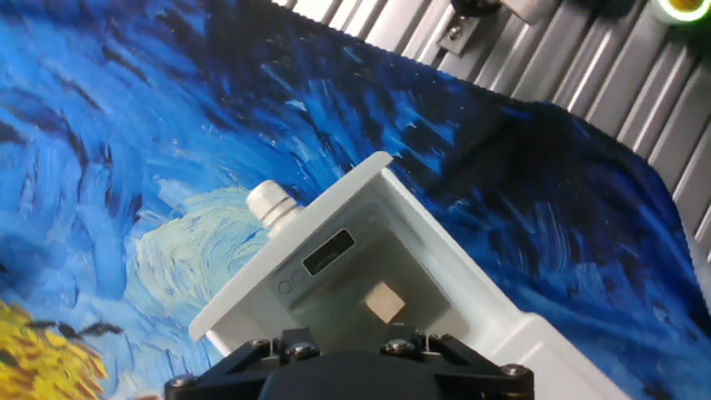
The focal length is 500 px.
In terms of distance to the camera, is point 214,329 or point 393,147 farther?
point 393,147

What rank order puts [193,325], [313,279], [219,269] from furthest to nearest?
[219,269] > [313,279] > [193,325]

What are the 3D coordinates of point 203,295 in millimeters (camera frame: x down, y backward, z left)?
(97, -491, 151)

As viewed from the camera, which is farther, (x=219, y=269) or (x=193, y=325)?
(x=219, y=269)

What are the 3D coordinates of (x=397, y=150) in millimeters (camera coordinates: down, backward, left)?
(-46, -513, -39)

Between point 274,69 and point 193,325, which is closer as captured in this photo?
point 193,325

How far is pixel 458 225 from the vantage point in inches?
20.05

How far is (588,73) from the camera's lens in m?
0.53

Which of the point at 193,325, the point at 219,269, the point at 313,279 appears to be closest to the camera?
the point at 193,325

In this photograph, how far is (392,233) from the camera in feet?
1.39

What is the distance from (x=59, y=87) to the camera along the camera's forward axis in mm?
504

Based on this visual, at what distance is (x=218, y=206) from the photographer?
50.1cm

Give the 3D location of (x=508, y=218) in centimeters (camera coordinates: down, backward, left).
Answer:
(2.3, -51.2, -15.2)

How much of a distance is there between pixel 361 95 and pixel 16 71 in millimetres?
347

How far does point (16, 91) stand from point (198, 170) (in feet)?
0.65

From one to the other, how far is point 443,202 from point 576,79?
0.638ft

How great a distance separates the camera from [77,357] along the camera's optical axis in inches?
18.90

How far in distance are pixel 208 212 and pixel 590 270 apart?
0.39m

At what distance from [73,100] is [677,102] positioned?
624 millimetres

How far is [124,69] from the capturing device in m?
0.51

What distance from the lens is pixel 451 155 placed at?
0.51 meters

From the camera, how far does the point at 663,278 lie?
511mm

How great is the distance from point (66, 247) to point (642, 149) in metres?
0.59
